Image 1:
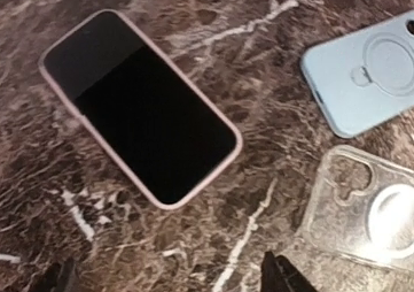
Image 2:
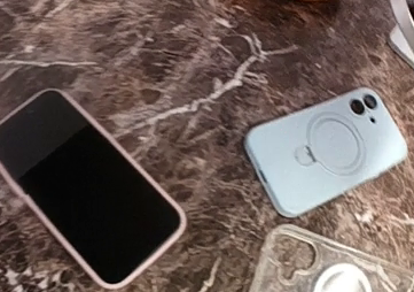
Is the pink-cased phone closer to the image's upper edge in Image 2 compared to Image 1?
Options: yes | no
no
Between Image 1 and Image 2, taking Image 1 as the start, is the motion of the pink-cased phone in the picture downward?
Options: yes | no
yes
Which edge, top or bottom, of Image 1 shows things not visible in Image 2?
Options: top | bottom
bottom
